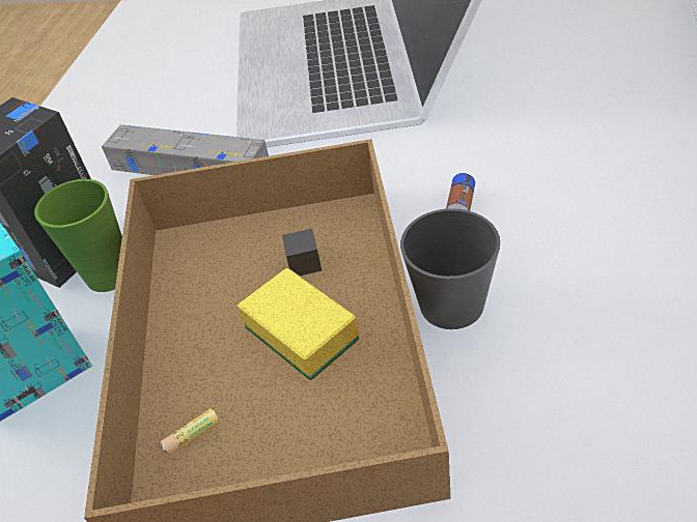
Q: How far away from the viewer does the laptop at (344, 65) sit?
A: The camera is 101.3 centimeters from the laptop at (344, 65).
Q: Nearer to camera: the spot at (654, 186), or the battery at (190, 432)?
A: The closer one is the battery at (190, 432).
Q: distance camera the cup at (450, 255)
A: That's 70.9 centimeters.
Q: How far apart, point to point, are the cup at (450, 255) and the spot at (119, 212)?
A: It comes to 40.3 centimeters.
